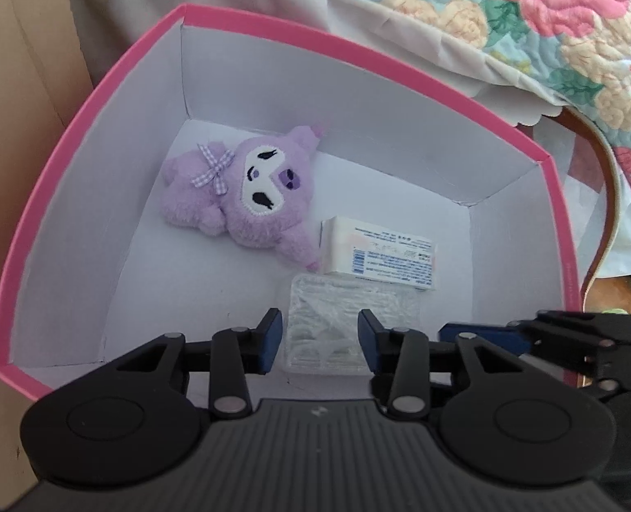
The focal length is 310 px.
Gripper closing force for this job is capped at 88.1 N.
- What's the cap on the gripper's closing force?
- 88.1 N
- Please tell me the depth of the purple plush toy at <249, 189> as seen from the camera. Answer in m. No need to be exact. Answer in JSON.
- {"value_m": 0.17}
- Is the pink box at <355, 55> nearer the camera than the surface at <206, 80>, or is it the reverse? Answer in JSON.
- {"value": "pink box at <355, 55>"}
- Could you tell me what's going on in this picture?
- A black gripper reaches into a white box with a pink rim that holds a purple plush toy, a small white packet with printed text and a clear plastic case.
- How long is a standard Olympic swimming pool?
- 50 metres
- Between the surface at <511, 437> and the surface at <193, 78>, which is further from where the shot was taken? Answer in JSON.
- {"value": "surface at <193, 78>"}
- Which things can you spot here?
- Pink-rimmed box, purple plush toy, white printed packet, clear plastic case, black gripper, floral fabric
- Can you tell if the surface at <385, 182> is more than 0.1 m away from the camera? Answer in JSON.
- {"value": true}
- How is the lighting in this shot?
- Soft and fairly even, slightly dim
